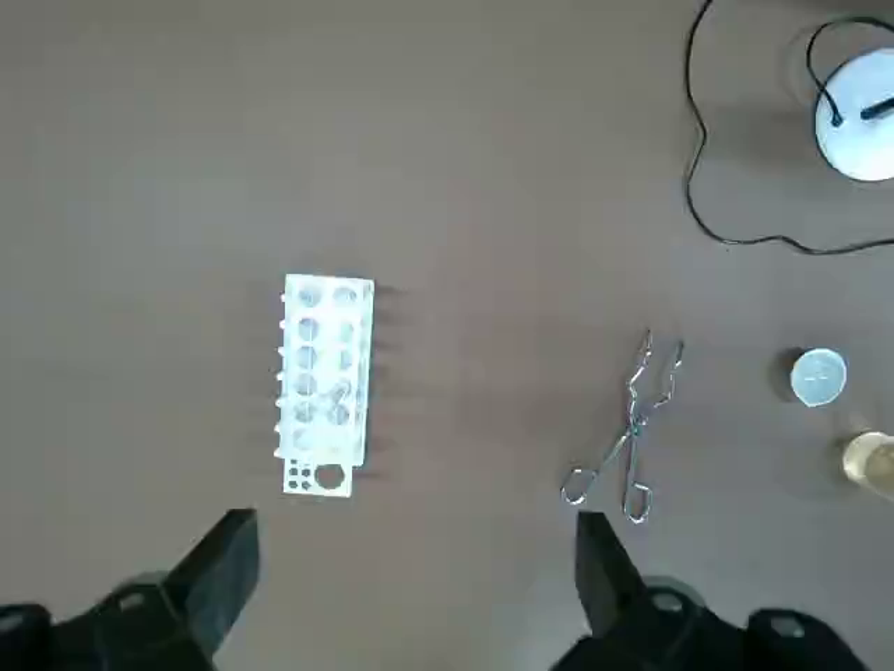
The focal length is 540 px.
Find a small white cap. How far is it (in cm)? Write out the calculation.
Location: (820, 369)
Endpoints: (818, 348), (818, 406)
Size in pixels = 406 − 348 = 58 px
Real size ≈ 6.8 cm
Distance from the camera = focal length × real size / size in pixels = 540 × 6.8 / 58 = 63.3 cm
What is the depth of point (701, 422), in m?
0.653
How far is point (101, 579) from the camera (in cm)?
66.5
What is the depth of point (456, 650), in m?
0.687
